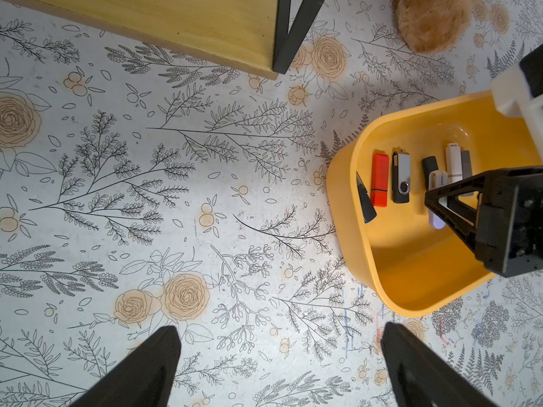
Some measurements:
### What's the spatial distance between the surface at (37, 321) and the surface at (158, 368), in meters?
0.167

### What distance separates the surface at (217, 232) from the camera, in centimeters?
21.1

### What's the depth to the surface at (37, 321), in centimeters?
17.4

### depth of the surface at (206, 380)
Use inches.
8.2

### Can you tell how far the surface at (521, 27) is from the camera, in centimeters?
33.0

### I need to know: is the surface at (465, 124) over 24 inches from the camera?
No

